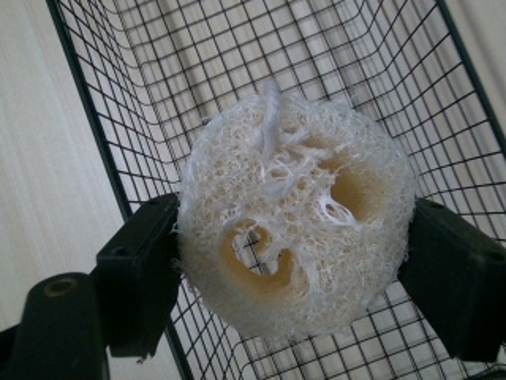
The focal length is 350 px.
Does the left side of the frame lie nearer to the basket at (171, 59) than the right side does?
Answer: yes
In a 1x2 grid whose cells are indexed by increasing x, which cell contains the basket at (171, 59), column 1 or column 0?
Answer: column 0
